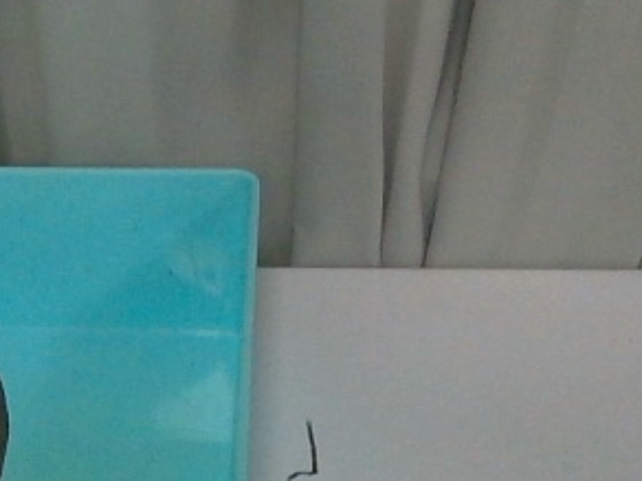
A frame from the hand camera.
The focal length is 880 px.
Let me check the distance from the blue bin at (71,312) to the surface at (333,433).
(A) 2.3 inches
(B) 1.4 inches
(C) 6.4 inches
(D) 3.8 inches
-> C
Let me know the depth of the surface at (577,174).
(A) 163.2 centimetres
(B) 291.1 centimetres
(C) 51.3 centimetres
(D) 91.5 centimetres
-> C
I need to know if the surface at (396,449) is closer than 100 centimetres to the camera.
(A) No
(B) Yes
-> B
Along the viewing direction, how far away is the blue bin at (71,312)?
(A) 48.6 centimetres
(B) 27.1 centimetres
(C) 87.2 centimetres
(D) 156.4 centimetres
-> A
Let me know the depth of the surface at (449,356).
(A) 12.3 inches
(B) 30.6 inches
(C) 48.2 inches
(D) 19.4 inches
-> D
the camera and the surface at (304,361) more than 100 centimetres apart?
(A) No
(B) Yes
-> A
